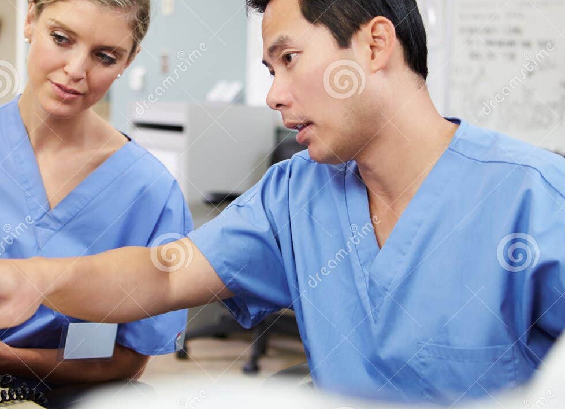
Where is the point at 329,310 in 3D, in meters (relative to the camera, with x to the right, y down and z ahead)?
(0.07, 0.16, 1.25)

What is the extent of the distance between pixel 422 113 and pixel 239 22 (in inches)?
123

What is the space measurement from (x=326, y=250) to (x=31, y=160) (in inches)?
23.9

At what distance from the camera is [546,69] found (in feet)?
9.81

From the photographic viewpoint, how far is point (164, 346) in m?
1.49

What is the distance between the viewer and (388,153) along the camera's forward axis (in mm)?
1237

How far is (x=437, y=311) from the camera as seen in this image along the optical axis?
1156 millimetres

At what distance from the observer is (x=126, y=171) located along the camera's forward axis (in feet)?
5.05

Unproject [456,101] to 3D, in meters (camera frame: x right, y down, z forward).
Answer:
(0.68, -0.41, 3.29)

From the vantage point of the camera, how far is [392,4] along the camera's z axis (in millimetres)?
1226

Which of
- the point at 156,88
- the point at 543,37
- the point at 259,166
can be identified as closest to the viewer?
the point at 543,37

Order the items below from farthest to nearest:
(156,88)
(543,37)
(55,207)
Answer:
(156,88) → (543,37) → (55,207)

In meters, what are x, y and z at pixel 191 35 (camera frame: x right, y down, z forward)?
(-0.50, -0.93, 4.53)

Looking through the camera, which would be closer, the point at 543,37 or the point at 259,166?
the point at 543,37

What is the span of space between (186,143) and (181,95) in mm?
1004

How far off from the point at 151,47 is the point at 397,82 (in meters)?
3.82

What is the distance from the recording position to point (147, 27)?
1.55 metres

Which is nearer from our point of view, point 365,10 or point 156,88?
point 365,10

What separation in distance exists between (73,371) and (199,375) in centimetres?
200

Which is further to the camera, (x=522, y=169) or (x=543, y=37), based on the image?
(x=543, y=37)

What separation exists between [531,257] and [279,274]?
0.43 m

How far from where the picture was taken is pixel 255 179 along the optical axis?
388 cm

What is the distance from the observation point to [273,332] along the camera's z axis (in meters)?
3.81
